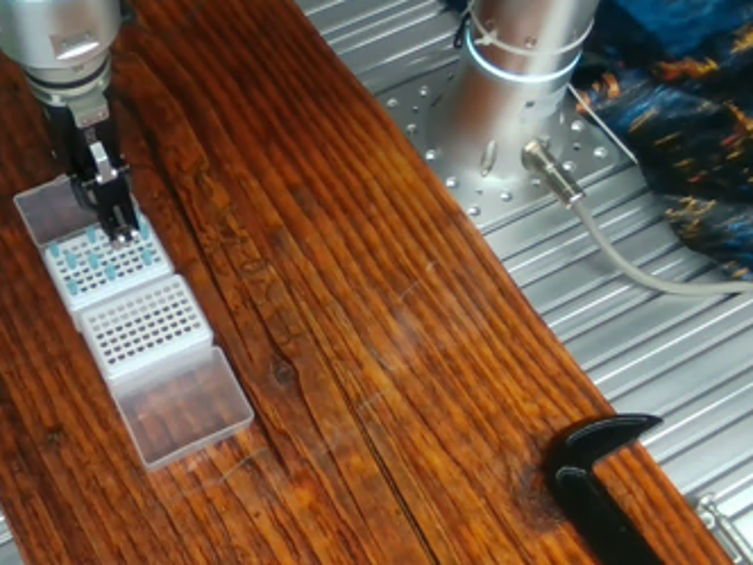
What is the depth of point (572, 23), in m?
1.05
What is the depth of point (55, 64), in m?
0.77
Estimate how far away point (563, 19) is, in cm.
103.5
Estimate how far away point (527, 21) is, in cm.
104.1
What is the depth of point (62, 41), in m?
0.75
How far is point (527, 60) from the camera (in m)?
1.08
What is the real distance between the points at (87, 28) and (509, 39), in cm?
49.7
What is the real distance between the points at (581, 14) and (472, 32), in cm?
12.0
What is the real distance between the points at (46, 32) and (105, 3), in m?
0.05
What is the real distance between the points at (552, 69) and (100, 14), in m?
0.54
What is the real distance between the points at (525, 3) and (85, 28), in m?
0.48
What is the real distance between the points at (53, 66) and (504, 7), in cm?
49.5
